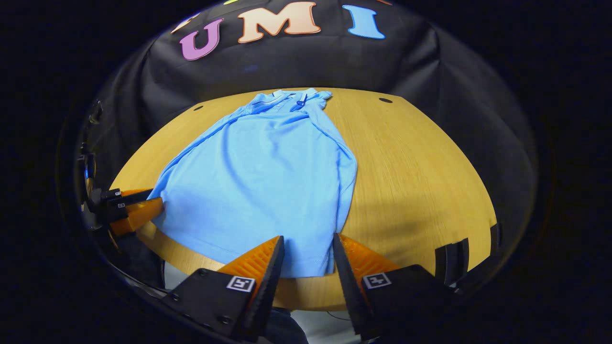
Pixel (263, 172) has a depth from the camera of 22 cm.
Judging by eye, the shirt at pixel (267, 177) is 21 cm from the camera.
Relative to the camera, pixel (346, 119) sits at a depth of 33 cm.
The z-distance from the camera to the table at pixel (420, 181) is 19 cm.
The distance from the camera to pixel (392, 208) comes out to 16 cm.
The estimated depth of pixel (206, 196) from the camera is 18 cm.
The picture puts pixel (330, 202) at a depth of 17 cm.
